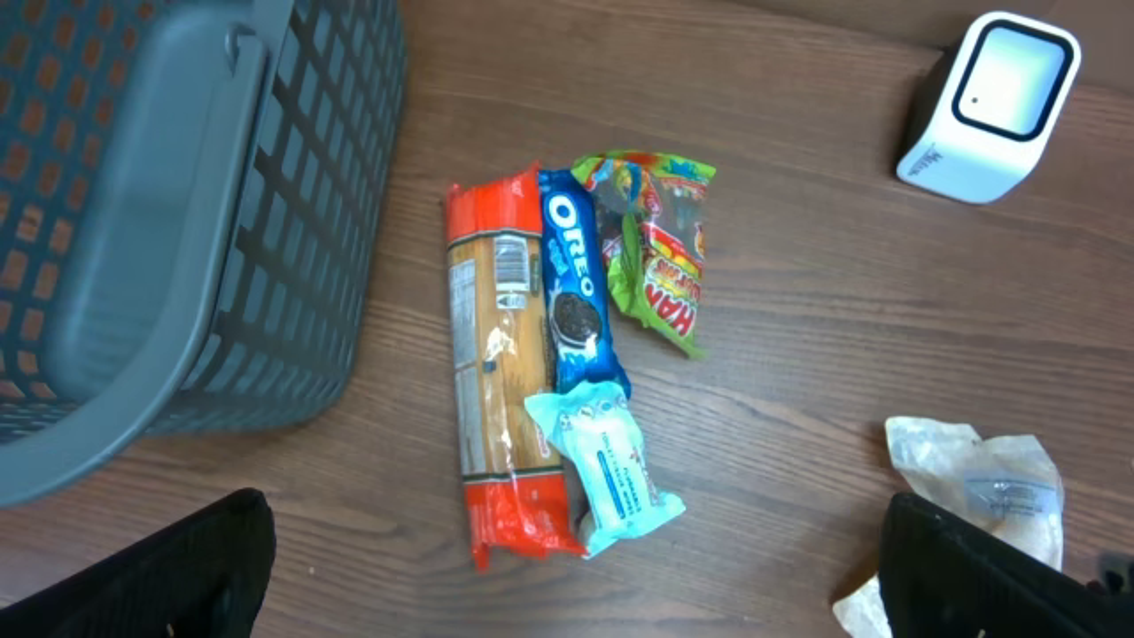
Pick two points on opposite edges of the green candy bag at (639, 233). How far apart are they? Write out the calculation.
Actual size ≈ 13.4 cm
Edges: (634, 315), (645, 153)
Apparent size = √((645 - 634)² + (315 - 153)²) = 162 px
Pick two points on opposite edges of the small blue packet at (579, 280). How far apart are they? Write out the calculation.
Actual size ≈ 17.1 cm
Edges: (565, 171), (592, 381)
Apparent size = √((592 - 565)² + (381 - 171)²) = 212 px
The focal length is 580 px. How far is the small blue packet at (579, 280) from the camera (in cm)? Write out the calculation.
Depth = focal length · actual size / apparent size = 580 · 17.1 / 212 = 46.8 cm
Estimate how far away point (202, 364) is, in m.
0.234
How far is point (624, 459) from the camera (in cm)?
40.3
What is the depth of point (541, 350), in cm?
43.7
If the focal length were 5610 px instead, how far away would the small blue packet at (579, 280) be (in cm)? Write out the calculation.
Depth = focal length · actual size / apparent size = 5610 · 17.1 / 212 = 452.5 cm
